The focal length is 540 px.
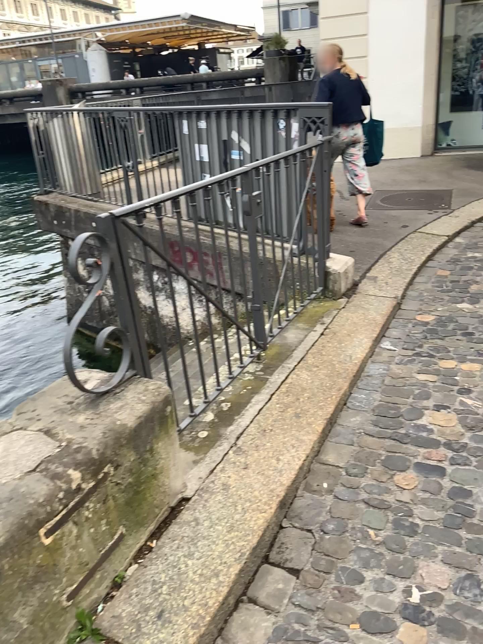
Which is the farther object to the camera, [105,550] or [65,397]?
[65,397]

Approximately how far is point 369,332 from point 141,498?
1.82 meters

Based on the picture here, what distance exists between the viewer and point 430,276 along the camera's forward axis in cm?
394

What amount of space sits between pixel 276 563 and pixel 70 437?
79 cm

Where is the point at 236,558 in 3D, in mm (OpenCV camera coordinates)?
(-13, 788, 1736)

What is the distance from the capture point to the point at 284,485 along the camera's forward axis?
2021mm

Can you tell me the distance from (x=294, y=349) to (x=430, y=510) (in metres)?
1.21

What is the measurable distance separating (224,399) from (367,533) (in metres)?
0.96

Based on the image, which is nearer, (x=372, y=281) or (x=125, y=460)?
(x=125, y=460)

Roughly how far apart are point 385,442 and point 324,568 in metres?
0.69

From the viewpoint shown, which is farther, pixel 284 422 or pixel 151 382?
pixel 284 422

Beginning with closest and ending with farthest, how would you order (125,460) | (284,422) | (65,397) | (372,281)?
(125,460) → (65,397) → (284,422) → (372,281)

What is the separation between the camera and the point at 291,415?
2434mm

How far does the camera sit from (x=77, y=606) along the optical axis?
4.90 feet

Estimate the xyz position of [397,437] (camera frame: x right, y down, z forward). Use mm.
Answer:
(673, 526, 2297)

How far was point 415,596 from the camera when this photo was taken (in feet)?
5.29

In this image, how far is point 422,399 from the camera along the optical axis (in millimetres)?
2539

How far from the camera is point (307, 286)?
3.83m

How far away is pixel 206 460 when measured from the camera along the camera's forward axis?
2162mm

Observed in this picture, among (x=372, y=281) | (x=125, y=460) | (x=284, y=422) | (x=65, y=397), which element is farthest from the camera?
(x=372, y=281)

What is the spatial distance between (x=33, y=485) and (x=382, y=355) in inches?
80.4

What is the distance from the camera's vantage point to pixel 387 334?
3.17 meters

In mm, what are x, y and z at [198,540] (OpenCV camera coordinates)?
(-140, 759, 1802)
